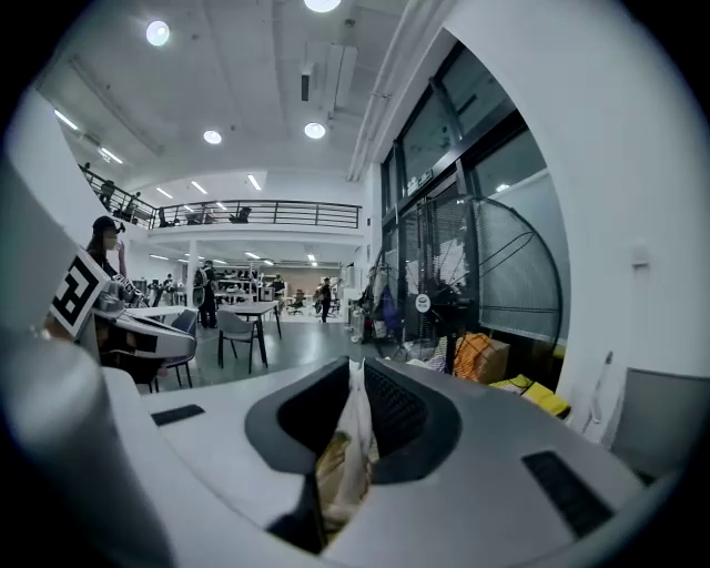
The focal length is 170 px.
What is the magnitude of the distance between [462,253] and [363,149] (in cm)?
392.5

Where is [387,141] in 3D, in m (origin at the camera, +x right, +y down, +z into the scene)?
(0.689, -3.193, 3.266)

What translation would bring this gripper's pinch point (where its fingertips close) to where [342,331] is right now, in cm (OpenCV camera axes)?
(-38.5, 125.9, 388.5)

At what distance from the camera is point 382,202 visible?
4123 millimetres

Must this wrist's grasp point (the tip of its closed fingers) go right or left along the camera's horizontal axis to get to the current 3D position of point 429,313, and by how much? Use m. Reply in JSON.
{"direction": "right", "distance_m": 0.268}

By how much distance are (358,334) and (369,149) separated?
180.71 inches

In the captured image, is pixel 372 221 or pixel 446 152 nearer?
pixel 446 152

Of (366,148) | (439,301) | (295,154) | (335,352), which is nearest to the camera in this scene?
(439,301)

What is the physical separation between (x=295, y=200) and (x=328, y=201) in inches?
42.25

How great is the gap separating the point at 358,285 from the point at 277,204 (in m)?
3.609

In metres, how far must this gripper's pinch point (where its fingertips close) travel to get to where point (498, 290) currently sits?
1.685

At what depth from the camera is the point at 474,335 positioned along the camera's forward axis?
1.075 meters

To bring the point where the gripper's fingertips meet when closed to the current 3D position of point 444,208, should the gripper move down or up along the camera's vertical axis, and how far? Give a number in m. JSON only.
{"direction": "up", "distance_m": 0.957}

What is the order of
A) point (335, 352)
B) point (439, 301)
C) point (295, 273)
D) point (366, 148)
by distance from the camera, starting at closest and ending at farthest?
1. point (439, 301)
2. point (335, 352)
3. point (366, 148)
4. point (295, 273)

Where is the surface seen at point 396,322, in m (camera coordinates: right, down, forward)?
(0.673, 0.784, 2.850)

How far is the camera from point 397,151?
314.7 cm

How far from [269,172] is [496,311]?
680.4 cm

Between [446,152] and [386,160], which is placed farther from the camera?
[386,160]

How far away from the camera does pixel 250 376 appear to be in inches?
63.33

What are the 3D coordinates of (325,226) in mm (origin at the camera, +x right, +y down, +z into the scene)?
(-960, -1497, 4774)

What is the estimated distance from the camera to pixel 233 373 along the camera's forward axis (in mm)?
1589

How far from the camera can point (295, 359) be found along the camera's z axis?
88.10 inches

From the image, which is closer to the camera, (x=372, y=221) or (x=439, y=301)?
(x=439, y=301)

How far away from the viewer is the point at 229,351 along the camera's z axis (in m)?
2.169

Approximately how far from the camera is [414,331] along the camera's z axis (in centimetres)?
254.4

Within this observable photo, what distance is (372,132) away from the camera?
3.254 metres

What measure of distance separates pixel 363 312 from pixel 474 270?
2185 mm
